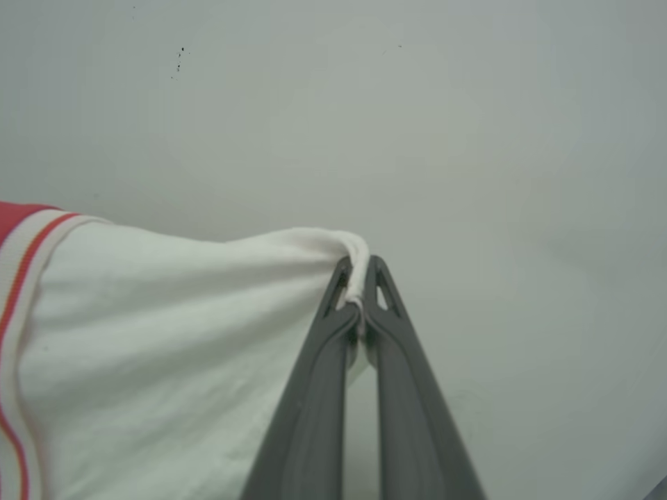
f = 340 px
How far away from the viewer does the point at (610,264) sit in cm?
46.4 centimeters.

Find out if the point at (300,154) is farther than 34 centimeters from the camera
Yes.

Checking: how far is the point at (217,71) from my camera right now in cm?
50.9 centimeters.

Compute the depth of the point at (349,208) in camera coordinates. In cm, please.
55.9 centimeters.

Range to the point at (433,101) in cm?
50.3 centimeters.

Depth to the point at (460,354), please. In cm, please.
50.3 centimeters.

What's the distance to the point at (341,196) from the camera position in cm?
55.4 centimeters.

